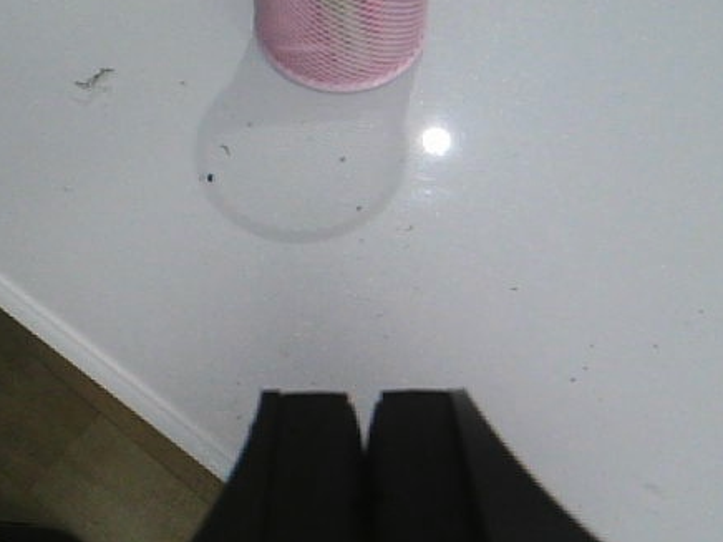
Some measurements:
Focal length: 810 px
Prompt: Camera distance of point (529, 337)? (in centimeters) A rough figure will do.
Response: About 32 centimeters from the camera.

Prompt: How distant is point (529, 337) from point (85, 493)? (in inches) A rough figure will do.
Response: I get 34 inches.

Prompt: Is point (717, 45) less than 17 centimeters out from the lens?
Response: no

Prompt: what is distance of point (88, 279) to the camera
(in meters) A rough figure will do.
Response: The camera is 0.33 meters from point (88, 279).

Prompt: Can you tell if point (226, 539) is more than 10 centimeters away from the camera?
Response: no

